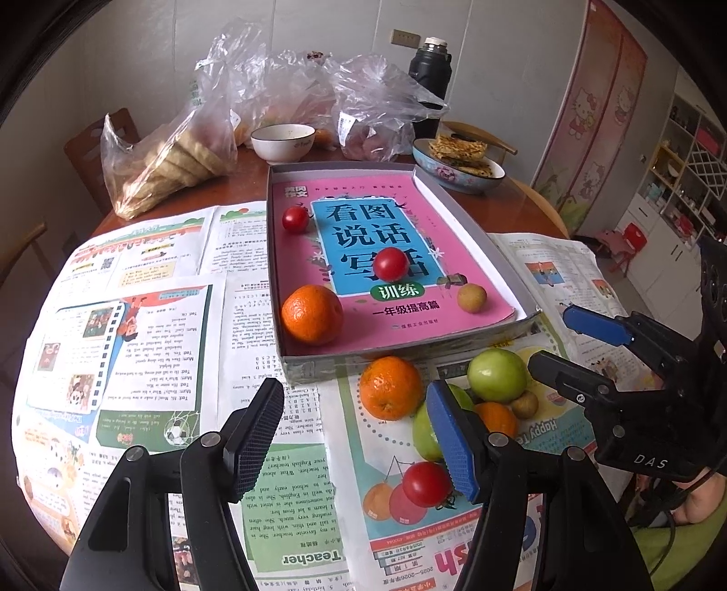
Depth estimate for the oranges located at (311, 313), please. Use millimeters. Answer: 177
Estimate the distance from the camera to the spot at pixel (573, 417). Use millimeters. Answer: 192
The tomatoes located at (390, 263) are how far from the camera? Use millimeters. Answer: 239
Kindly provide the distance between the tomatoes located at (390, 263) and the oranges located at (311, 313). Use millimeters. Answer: 94
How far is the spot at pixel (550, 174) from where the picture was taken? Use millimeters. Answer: 1316
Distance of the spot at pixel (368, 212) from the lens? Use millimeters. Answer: 333
